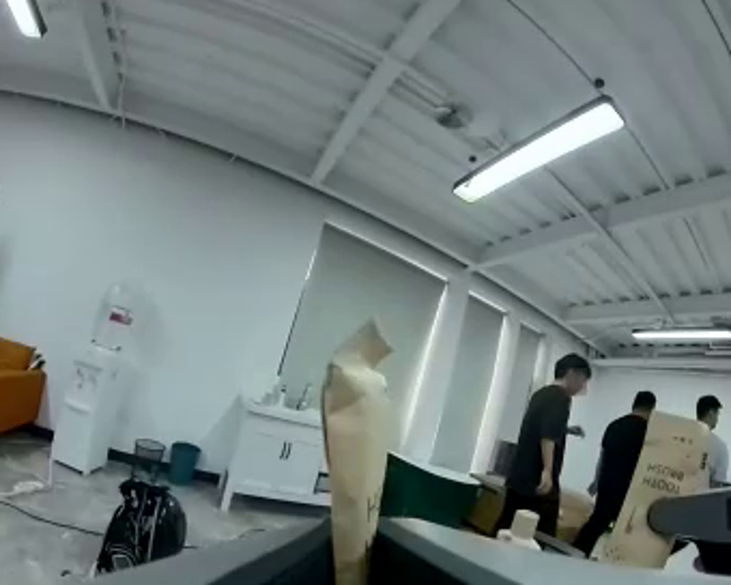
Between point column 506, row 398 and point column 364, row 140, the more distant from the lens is point column 506, row 398.
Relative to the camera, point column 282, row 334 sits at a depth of 2.8 m.
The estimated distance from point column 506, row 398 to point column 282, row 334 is 2.9 m.
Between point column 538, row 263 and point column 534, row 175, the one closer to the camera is point column 534, row 175.
